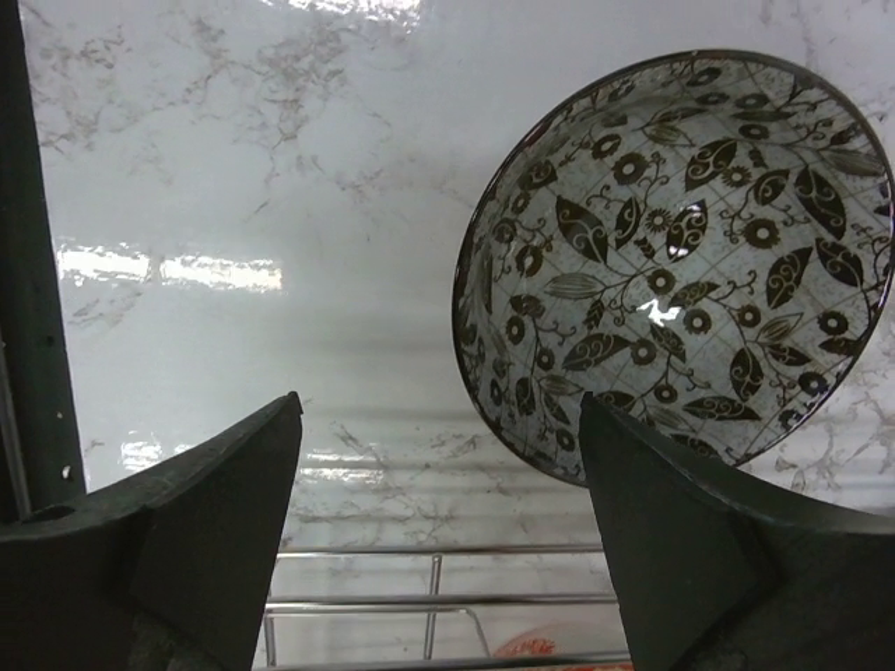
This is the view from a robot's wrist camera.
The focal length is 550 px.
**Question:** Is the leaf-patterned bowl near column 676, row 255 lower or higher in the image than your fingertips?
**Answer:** higher

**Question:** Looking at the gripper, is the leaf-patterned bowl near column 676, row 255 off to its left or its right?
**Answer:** right

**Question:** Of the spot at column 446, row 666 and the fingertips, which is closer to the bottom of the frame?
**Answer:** the spot at column 446, row 666

